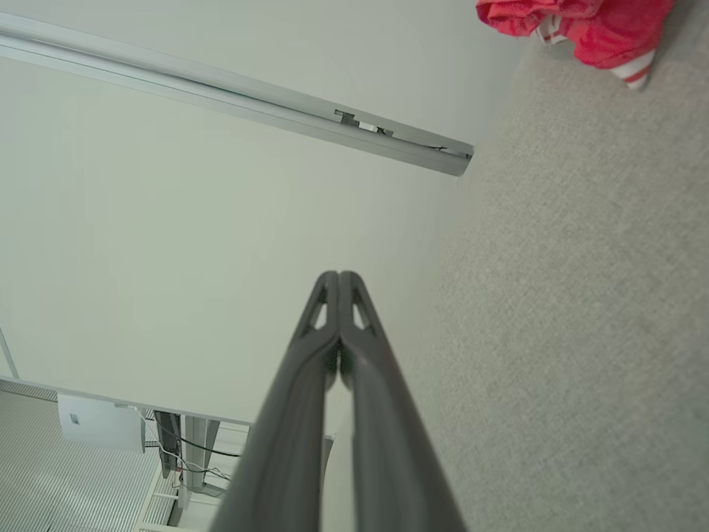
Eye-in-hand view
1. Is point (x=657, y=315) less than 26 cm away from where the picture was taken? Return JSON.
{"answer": true}
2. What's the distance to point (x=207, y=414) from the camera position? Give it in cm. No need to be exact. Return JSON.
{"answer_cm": 123}
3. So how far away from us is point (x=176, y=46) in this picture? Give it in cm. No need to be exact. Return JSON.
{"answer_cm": 57}
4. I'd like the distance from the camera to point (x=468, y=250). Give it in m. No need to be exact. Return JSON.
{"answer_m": 0.33}
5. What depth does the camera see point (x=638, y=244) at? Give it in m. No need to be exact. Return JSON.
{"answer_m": 0.17}
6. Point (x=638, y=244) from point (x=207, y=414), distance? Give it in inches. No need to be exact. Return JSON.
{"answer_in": 53}
